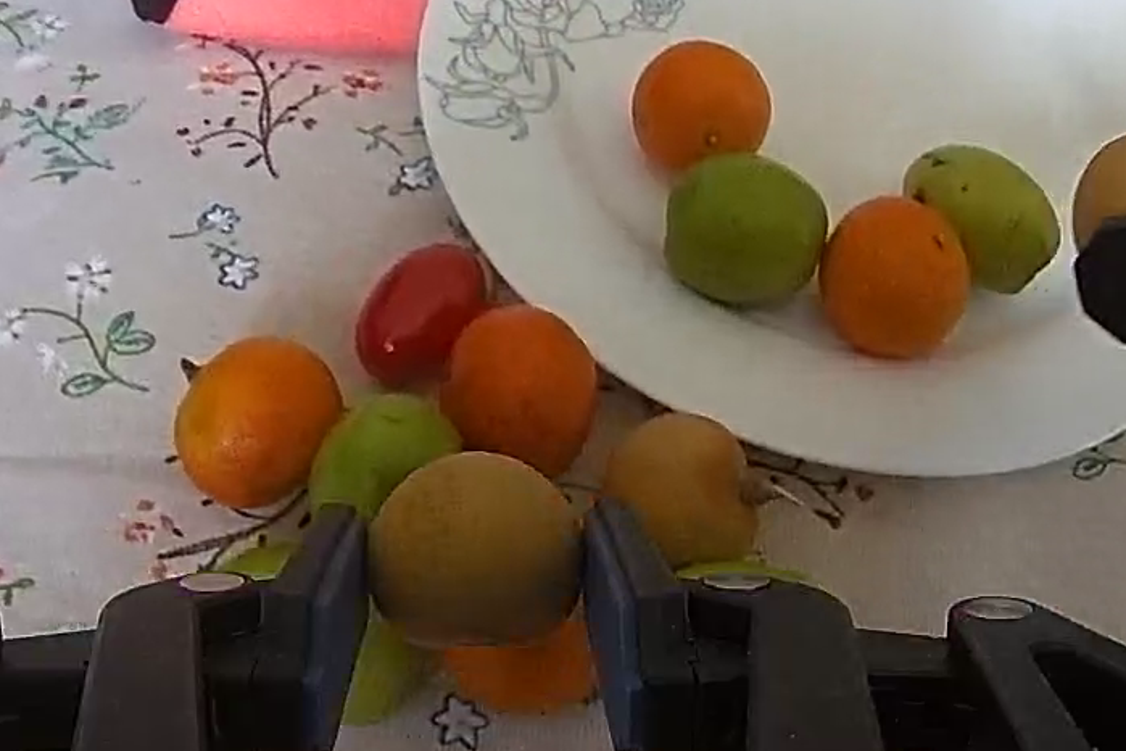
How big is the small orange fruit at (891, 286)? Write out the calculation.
Physical size ≈ 3.1 cm
Edge pixels: (869, 353), (919, 203)
Size in pixels = √((919 − 869)² + (353 − 203)²) = 158 px
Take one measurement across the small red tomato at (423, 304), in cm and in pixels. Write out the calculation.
Physical size ≈ 3.1 cm
Edge pixels: (374, 378), (462, 247)
Size in pixels = √((462 − 374)² + (378 − 247)²) = 158 px
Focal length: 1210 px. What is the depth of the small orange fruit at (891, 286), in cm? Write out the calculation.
Depth = focal length × physical size / size in pixels = 1210 × 3.1 / 158 = 23.7 cm
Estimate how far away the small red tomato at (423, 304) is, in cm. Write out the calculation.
Depth = focal length × physical size / size in pixels = 1210 × 3.1 / 158 = 23.7 cm
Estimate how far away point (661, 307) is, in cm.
23.4
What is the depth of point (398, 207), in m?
0.267
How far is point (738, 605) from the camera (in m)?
0.107
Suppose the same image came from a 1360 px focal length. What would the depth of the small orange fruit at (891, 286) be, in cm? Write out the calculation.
Depth = focal length × physical size / size in pixels = 1360 × 3.1 / 158 = 26.7 cm
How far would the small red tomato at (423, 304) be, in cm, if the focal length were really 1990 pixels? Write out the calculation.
Depth = focal length × physical size / size in pixels = 1990 × 3.1 / 158 = 39.0 cm
